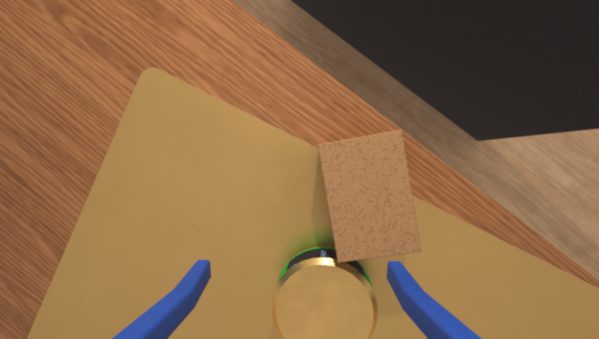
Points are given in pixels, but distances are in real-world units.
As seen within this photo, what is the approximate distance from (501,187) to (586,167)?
0.313 m

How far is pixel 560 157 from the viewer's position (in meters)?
1.048

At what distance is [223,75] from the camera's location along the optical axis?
25.0cm

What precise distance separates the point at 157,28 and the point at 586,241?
1.529 meters

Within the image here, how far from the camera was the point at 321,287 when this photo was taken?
214 mm

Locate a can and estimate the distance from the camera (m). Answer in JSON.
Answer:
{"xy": [323, 298], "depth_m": 0.215}

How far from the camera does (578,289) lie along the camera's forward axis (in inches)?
9.01

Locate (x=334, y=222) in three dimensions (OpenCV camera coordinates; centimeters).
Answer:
(2.6, 3.9, 20.5)

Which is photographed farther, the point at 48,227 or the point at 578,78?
the point at 578,78

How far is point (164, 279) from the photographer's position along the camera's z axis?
26.5 centimetres

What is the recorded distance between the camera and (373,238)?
202 mm

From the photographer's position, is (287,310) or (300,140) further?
(300,140)

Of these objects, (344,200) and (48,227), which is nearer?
(344,200)

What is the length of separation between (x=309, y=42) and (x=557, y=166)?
1.080m

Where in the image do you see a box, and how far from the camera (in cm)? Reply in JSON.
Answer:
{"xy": [369, 196], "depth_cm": 20.1}

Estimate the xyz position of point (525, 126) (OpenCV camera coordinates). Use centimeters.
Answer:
(63.8, -12.3, 77.3)

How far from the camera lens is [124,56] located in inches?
10.18

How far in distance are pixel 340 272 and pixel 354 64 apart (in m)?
1.044

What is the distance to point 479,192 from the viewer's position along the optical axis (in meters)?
0.233
